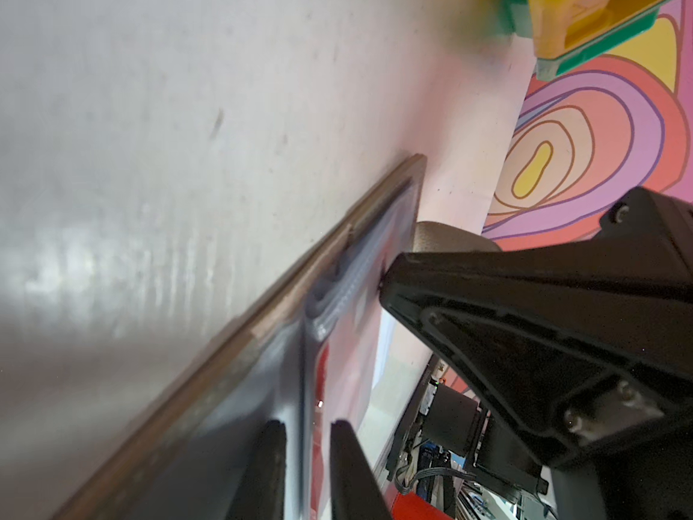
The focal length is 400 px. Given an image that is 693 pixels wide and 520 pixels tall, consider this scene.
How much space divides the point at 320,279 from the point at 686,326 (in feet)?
0.297

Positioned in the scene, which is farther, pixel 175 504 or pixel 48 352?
pixel 175 504

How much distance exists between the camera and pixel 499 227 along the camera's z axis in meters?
0.743

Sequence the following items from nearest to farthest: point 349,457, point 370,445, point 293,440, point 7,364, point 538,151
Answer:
1. point 7,364
2. point 349,457
3. point 293,440
4. point 370,445
5. point 538,151

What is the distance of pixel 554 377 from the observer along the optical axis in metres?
0.141

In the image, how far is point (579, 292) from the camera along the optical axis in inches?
4.66

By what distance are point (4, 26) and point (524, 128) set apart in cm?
75.4

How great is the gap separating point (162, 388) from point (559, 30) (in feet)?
0.533

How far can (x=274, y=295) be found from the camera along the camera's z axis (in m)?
0.088

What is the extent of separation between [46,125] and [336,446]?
7.6 cm

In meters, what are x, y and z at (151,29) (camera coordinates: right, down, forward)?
(-0.020, -0.022, 0.038)

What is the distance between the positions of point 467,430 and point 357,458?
0.448 meters

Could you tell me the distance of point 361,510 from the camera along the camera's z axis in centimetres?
7.2

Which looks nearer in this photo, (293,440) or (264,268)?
(264,268)

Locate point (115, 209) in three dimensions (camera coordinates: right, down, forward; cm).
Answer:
(-2.6, -0.5, 4.3)

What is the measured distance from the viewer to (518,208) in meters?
0.723

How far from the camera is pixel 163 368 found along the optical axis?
0.062 meters

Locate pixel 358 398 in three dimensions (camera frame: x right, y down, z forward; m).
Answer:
(0.003, 0.048, 0.161)

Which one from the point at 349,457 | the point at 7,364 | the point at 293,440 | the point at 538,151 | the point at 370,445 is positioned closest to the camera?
the point at 7,364

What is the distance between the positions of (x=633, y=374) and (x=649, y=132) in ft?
2.178

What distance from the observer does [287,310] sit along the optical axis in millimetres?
90

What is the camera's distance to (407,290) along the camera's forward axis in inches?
5.09
